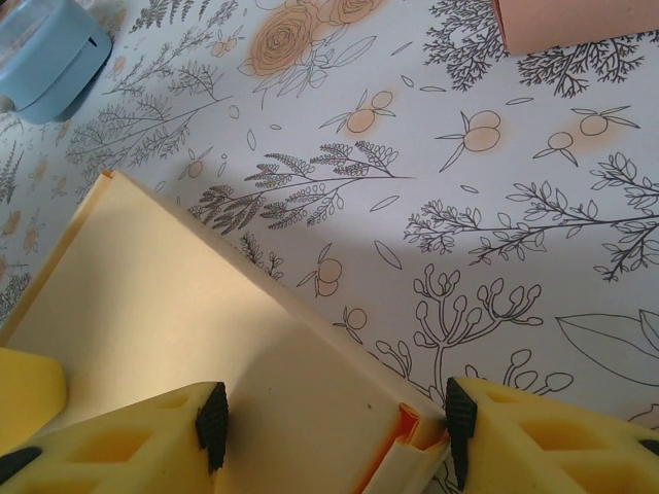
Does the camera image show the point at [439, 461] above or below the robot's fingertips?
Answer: Below.
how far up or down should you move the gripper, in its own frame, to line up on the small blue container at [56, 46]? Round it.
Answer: 8 cm up.
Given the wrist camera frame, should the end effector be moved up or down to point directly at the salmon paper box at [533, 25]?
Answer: Up.
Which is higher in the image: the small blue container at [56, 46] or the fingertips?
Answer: The small blue container at [56, 46].
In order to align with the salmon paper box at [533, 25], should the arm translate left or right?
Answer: Right.
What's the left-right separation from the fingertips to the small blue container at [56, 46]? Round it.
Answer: 18 cm to the left.
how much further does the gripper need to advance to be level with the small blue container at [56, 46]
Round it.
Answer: 23 cm.
